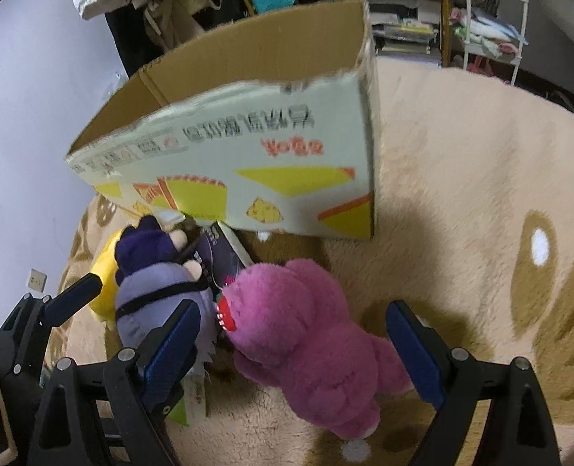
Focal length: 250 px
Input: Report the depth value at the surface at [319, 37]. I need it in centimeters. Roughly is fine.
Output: I'd say 15 cm.
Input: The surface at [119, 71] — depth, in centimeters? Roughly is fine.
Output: The surface at [119, 71] sits about 74 cm away.
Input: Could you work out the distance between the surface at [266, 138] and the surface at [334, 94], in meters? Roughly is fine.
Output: Best guess: 0.03 m.
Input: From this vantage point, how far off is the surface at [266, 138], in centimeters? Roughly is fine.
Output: 9 cm or so.
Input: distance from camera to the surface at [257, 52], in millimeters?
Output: Looks like 179 mm.
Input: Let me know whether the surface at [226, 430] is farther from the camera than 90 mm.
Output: Yep.
